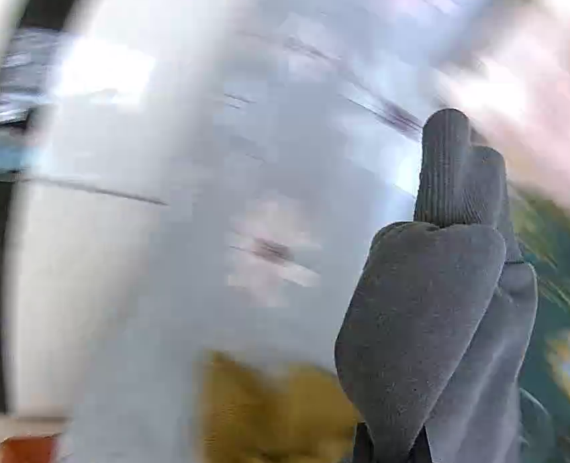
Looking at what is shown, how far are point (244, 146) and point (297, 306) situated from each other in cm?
37.5

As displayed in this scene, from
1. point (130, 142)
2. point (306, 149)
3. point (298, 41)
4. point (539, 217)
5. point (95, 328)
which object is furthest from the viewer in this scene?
point (95, 328)

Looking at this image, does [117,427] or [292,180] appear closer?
[292,180]

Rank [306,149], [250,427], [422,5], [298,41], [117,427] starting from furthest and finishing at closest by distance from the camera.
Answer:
[117,427], [298,41], [306,149], [250,427], [422,5]

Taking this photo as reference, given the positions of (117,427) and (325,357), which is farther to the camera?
(117,427)

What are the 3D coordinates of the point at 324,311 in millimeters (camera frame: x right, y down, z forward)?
(50, 102, 516)

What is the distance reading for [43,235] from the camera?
1.431 m

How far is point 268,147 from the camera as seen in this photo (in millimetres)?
695

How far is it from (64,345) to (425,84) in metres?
1.754

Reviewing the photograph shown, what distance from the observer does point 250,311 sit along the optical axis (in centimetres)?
62.0

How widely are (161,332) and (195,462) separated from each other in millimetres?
360

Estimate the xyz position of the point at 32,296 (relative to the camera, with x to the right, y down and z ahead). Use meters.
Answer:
(-1.071, 0.188, 1.480)

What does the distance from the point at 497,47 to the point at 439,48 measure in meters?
0.159

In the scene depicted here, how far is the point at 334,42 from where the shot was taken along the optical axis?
600 mm

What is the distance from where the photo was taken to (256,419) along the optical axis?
51.9 centimetres

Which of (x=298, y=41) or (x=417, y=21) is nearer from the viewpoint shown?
(x=417, y=21)

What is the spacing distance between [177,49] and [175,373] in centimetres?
102.9

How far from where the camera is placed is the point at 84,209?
1.488m

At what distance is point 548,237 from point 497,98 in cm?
14.7

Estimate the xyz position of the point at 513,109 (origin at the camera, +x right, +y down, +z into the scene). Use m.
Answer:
(0.151, -0.094, 0.250)

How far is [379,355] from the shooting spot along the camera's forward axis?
0.336ft

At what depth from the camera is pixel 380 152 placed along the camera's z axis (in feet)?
1.560

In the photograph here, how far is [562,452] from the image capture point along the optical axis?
0.252 metres
